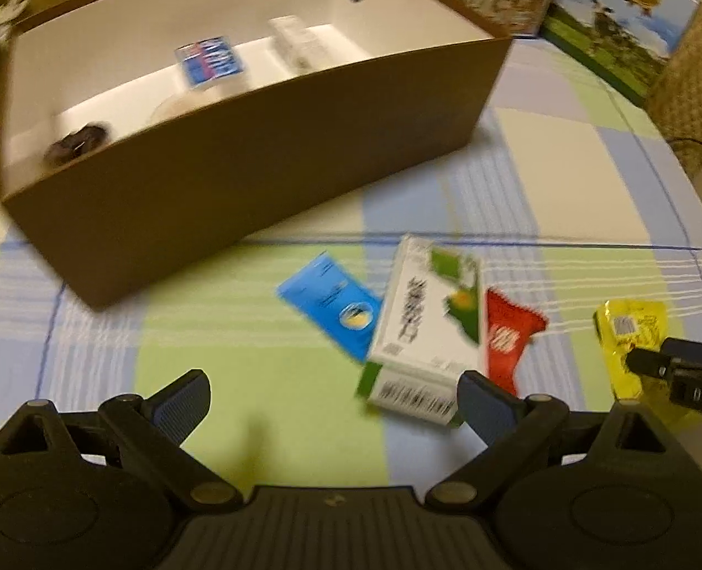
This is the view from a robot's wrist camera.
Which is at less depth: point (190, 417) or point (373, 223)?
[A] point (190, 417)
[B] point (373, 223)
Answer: [A]
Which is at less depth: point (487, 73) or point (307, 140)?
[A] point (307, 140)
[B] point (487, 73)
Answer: [A]
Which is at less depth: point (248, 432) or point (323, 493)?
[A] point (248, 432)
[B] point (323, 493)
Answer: [B]
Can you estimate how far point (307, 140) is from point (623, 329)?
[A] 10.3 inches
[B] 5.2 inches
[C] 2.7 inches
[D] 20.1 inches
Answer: [A]
